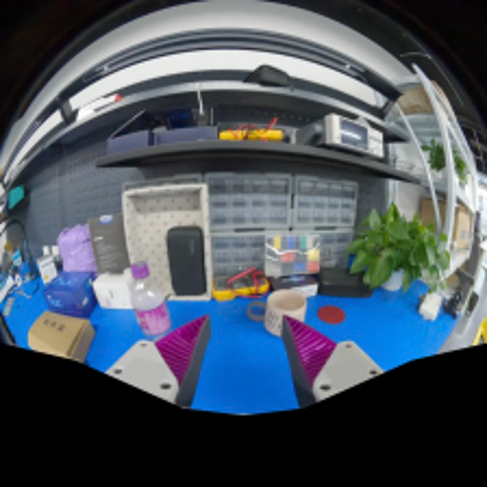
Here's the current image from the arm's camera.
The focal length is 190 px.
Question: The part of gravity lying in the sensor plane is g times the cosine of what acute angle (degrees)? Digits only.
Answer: 18

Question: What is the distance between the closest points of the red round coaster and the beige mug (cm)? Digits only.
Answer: 7.0

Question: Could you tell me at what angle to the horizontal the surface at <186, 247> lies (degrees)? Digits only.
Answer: 88

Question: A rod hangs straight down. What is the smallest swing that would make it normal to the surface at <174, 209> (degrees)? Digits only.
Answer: 90

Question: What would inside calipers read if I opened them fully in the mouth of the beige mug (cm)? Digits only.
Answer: 8.7

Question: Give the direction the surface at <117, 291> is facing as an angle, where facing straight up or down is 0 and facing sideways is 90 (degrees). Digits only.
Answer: 88

